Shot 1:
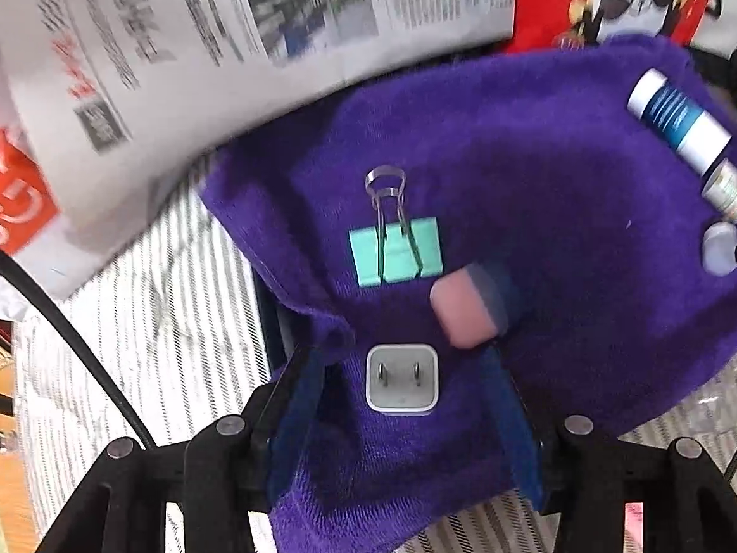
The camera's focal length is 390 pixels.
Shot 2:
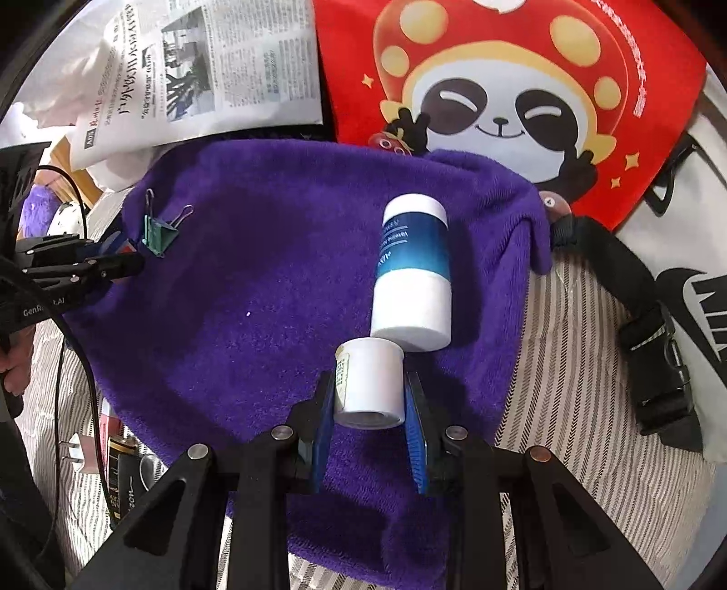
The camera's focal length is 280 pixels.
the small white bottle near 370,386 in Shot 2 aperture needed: 2.6 centimeters
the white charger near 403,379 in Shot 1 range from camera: 13.9 centimeters
